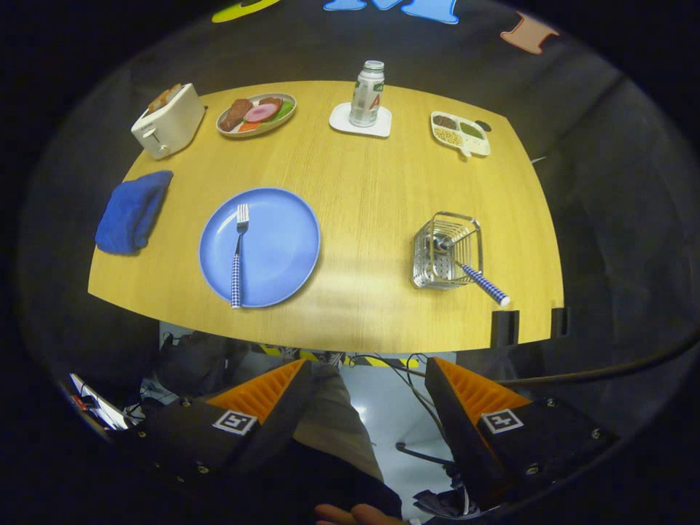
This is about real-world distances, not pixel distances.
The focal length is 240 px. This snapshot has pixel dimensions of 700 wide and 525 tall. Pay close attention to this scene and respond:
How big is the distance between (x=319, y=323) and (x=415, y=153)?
416mm

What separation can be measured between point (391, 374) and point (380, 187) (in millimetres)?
977

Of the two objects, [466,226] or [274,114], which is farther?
[274,114]

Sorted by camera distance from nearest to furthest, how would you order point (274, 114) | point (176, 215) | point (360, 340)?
point (360, 340), point (176, 215), point (274, 114)

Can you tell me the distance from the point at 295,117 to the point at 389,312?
53.3 cm

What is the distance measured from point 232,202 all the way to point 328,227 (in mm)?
172

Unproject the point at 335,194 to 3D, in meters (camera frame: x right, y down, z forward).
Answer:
(-0.028, -0.137, 0.403)

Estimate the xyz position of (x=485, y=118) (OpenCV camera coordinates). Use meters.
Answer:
(0.383, -0.503, 0.499)

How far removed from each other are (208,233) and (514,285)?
547 mm

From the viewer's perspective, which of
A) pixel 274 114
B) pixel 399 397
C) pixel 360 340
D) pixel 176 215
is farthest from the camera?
pixel 399 397

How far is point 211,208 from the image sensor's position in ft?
1.271

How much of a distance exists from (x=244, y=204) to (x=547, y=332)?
0.642 metres

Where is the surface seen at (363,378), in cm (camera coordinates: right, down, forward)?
(5.2, 61.5, 99.1)

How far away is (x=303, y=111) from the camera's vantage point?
46.9 cm

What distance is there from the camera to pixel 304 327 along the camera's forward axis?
1.128ft

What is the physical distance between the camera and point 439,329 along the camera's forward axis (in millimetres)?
350

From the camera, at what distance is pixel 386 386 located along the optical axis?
0.984 metres

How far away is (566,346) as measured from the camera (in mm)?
386

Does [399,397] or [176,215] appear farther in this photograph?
[399,397]

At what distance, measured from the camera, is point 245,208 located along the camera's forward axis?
371 mm

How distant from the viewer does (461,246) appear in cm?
36.3

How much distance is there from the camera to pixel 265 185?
40.4 cm
